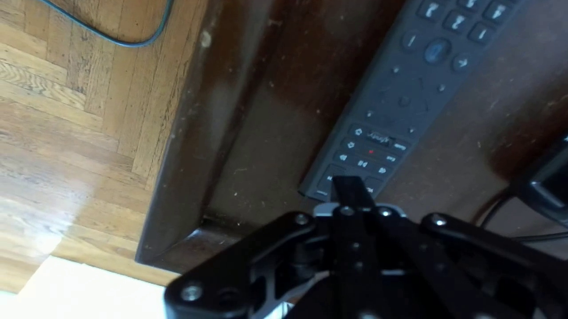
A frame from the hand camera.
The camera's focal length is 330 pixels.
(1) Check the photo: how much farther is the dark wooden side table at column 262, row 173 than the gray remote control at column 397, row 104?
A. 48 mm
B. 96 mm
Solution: A. 48 mm
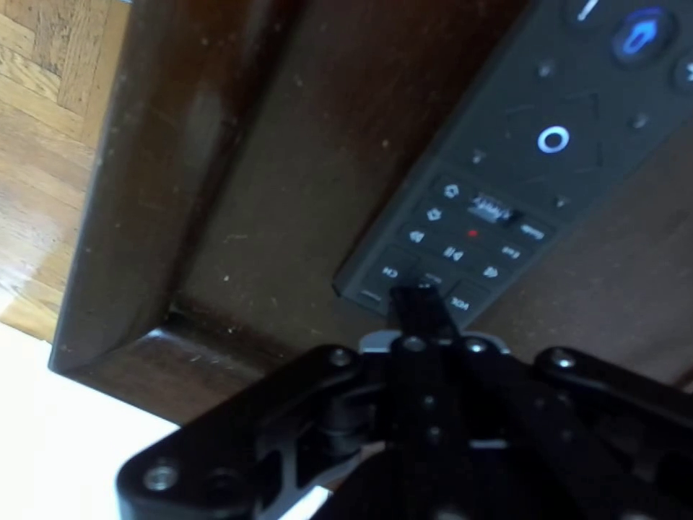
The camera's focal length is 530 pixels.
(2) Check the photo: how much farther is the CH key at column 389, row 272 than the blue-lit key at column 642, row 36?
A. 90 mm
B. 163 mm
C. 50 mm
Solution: C. 50 mm
